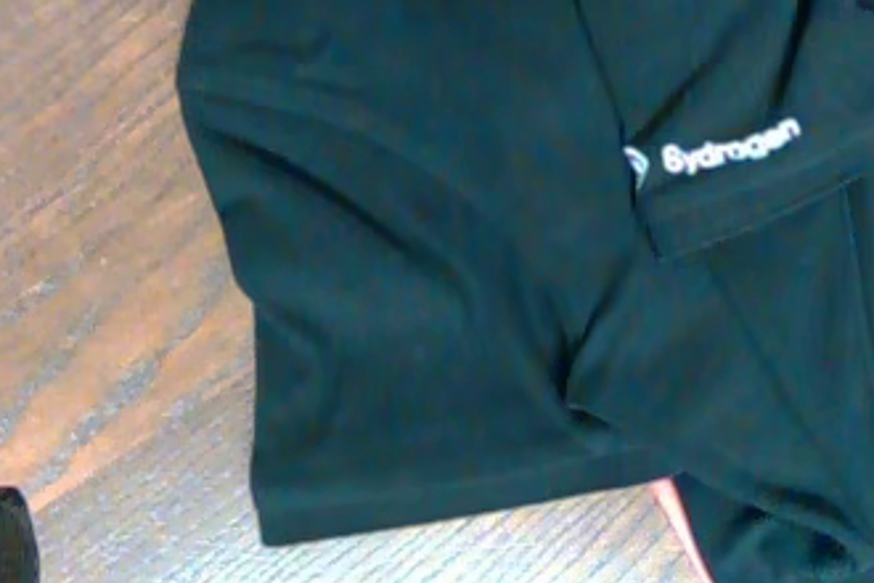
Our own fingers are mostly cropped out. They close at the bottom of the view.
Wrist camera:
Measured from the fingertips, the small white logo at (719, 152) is 24 centimetres away.
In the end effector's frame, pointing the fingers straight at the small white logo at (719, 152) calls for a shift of 9 centimetres to the right and 3 centimetres down.
